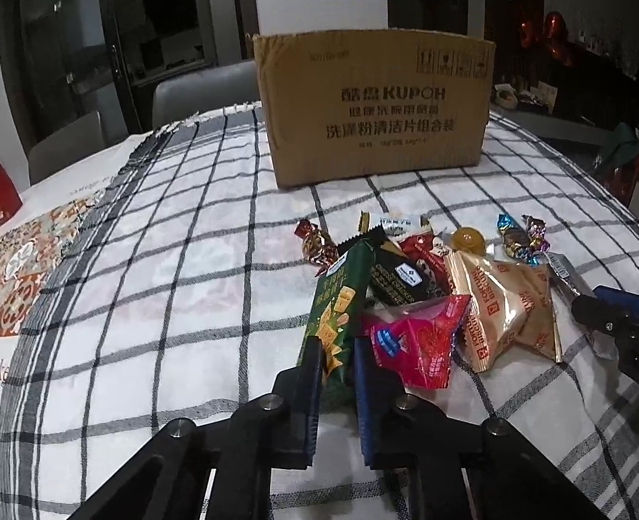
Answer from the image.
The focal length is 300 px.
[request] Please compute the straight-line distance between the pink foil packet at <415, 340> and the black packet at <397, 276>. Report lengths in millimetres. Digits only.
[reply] 67
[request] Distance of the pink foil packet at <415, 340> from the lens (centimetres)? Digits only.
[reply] 12.4
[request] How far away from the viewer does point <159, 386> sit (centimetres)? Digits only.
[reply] 15.1
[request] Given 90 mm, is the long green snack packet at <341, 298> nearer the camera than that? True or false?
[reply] false
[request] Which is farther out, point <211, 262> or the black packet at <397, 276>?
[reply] point <211, 262>
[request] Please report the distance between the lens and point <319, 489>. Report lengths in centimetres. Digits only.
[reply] 10.8
